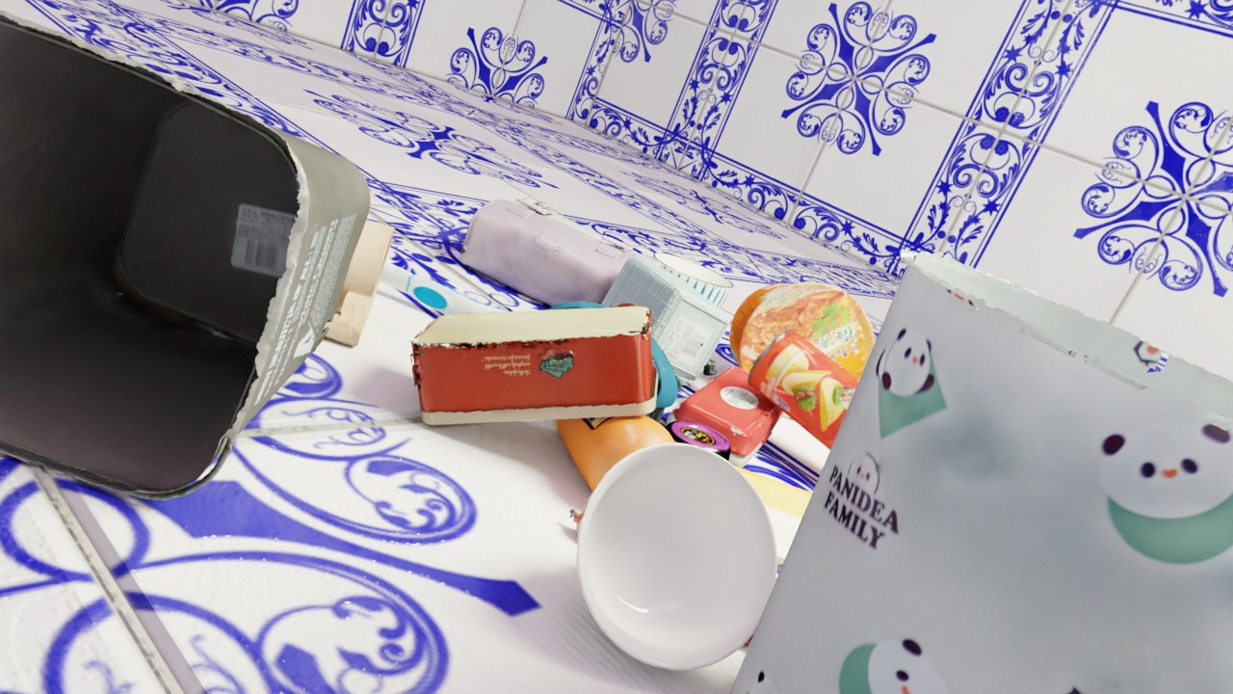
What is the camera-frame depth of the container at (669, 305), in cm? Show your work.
Opposite edges: (613, 281), (712, 352)
Actual span across the view ≈ 12.7 cm
Span in the image = √((712 - 613)² + (352 - 281)²) = 122 px
Focal length ≈ 880 px
Distance from the camera = focal length · actual span / span in the image = 880 · 12.7 / 122 = 91.6 cm
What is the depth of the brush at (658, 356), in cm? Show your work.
Opposite edges: (556, 304), (661, 417)
Actual span across the view ≈ 13.8 cm
Span in the image = √((661 - 556)² + (417 - 304)²) = 154 px
Distance from the camera = focal length · actual span / span in the image = 880 · 13.8 / 154 = 78.9 cm
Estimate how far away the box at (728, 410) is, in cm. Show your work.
Opposite edges: (695, 392), (760, 447)
Actual span across the view ≈ 8.3 cm
Span in the image = √((760 - 695)² + (447 - 392)²) = 85 px
Distance from the camera = focal length · actual span / span in the image = 880 · 8.3 / 85 = 85.9 cm
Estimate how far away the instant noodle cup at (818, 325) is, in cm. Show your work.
Opposite edges: (730, 329), (874, 339)
Actual span across the view ≈ 16.3 cm
Span in the image = √((874 - 730)² + (339 - 329)²) = 144 px
Distance from the camera = focal length · actual span / span in the image = 880 · 16.3 / 144 = 99.6 cm
